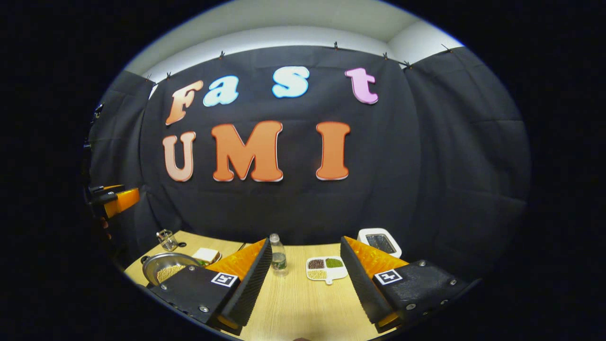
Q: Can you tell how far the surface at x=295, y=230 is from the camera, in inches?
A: That's 28.5in.
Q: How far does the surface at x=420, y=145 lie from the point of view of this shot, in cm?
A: The depth is 55.1cm.
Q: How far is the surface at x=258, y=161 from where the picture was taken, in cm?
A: I'd estimate 64.1cm.
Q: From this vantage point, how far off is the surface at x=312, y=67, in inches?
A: Roughly 20.7in.
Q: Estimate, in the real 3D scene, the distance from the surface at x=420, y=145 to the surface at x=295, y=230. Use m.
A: About 0.763m apart.
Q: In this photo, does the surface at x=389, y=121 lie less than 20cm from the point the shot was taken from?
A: No
